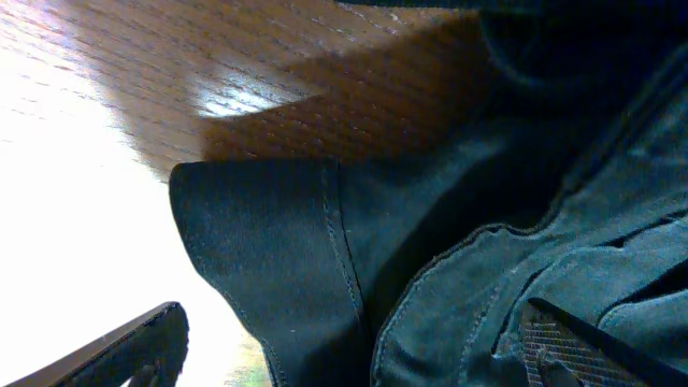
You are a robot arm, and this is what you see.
| measured depth of the surface at [112, 264] (m) | 0.117 |
| the surface at [71, 32] camera distance (m) | 0.073 |
| the surface at [268, 331] observed depth (m) | 0.114 |
| Distance (the surface at [348, 187], the surface at [112, 264]) (m) | 0.087 |
| straight-line distance the surface at [583, 286] to the surface at [71, 32] (m) | 0.166 |
| camera depth of the surface at [395, 241] (m) | 0.100 |
| depth at the surface at [348, 187] (m) | 0.094 |
